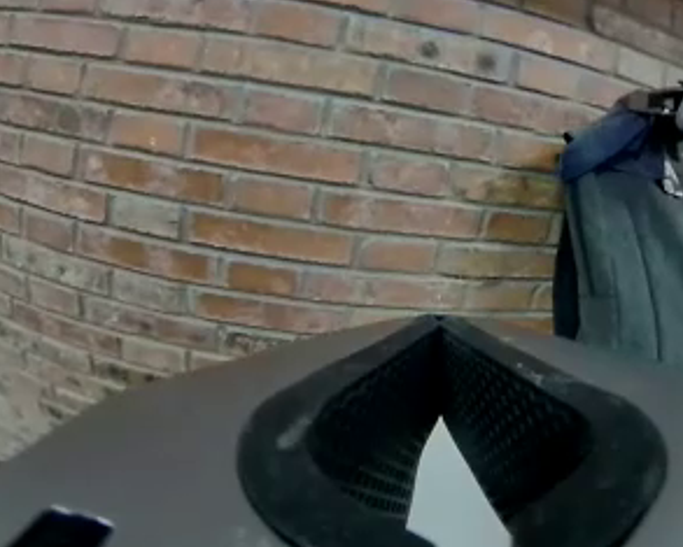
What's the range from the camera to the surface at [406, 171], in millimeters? approx. 455 millimeters
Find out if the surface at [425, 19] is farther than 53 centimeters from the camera nope
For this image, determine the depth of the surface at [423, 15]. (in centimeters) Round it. approx. 36 centimeters
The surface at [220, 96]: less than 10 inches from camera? nope
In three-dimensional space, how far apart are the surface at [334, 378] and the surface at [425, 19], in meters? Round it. approx. 0.46 meters
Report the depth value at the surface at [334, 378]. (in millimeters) approx. 86 millimeters
